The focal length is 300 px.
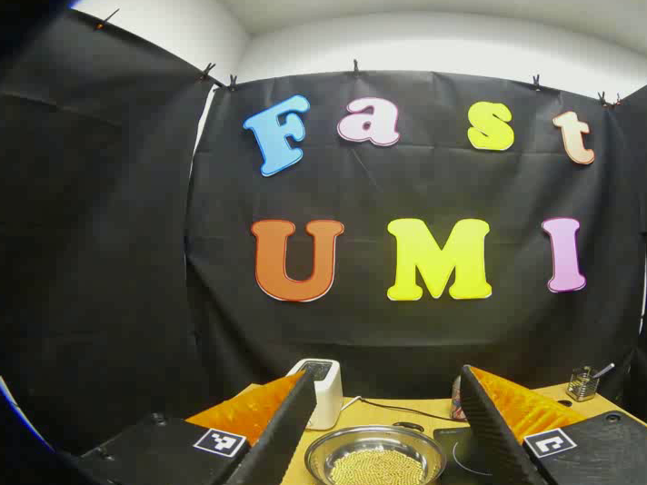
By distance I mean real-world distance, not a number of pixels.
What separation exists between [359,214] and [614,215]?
3.365ft

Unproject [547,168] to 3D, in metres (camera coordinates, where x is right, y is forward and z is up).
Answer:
(0.813, 0.814, 0.332)

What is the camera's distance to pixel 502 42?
125.6 centimetres

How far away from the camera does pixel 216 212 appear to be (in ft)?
3.458

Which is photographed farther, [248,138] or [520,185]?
[248,138]

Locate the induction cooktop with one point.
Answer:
(472, 471)

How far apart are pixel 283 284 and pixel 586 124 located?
1485 millimetres

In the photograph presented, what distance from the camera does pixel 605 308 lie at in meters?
0.666

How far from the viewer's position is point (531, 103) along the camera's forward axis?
0.872 m

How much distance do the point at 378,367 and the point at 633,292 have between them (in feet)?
3.538

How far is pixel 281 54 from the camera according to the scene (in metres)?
1.627

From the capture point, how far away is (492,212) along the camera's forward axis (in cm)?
86.7

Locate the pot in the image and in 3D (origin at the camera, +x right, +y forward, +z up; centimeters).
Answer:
[374, 460], at (6.8, 44.8, -52.4)

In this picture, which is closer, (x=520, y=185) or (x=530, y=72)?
(x=520, y=185)

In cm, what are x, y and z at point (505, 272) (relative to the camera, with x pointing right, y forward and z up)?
(60.3, 82.8, -11.3)

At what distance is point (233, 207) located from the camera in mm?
1052

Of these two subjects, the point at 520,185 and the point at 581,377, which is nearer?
the point at 581,377

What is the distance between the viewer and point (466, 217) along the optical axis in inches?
35.01

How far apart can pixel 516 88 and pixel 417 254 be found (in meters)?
0.966
